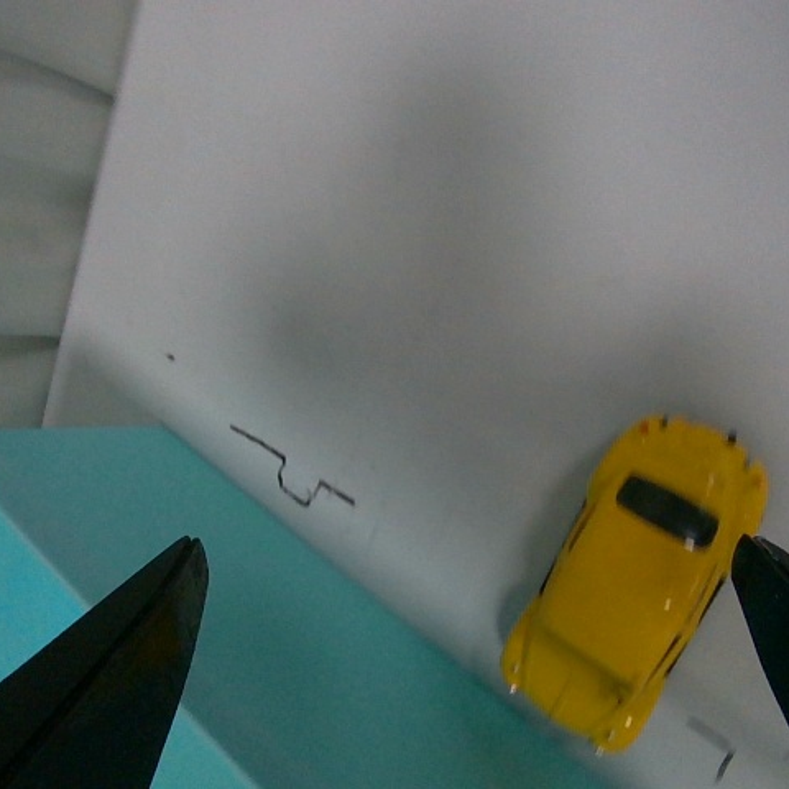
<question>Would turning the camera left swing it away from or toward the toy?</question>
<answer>away from</answer>
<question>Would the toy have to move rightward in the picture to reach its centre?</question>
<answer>no</answer>
